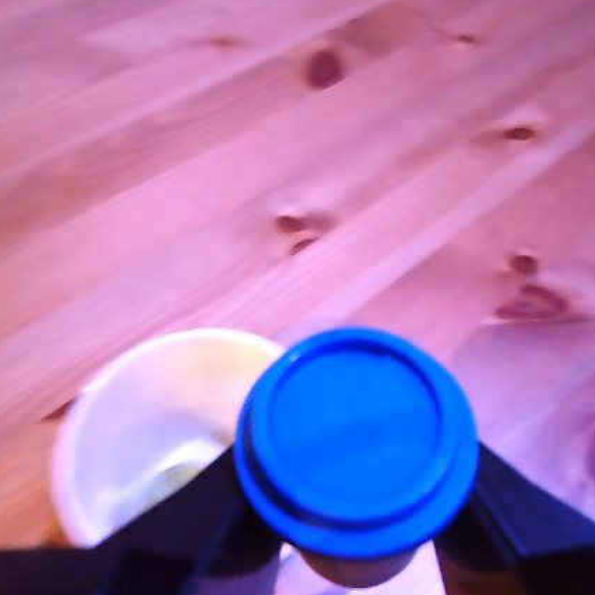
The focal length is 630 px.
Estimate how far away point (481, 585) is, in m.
0.086
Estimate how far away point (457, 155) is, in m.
0.391
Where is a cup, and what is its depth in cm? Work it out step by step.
Location: (356, 453)
Edges: (273, 363), (441, 531)
Apparent span = sqrt((441 - 273)^2 + (531 - 363)^2) = 238 px
Real span: about 3.5 cm
Distance = focal length * real span / apparent span = 630 * 3.5 / 238 = 9.3 cm
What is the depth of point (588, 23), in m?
0.483
